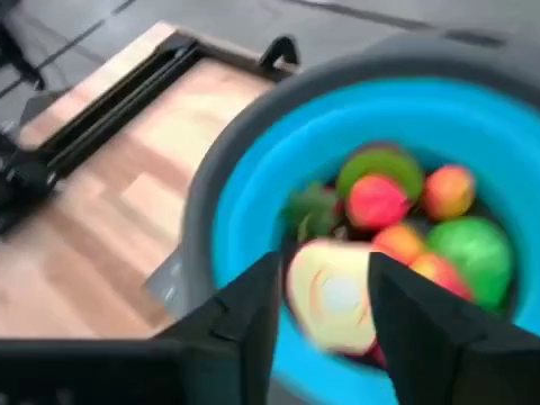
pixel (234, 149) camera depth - 20.6 centimeters
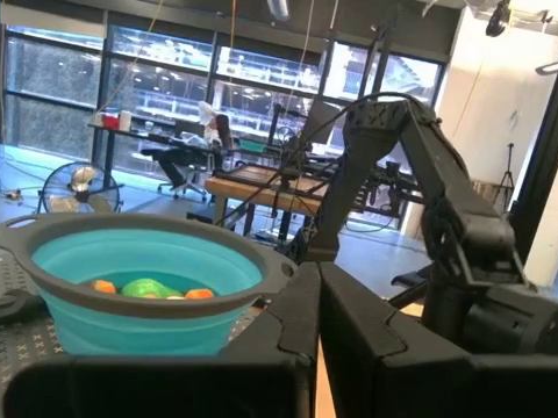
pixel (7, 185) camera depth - 365.6 centimeters
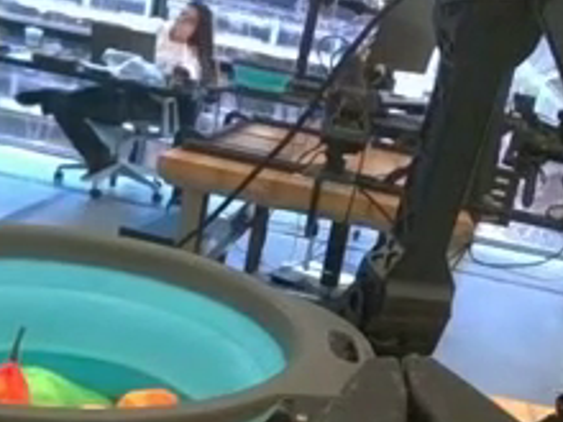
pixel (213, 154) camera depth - 201.2 centimeters
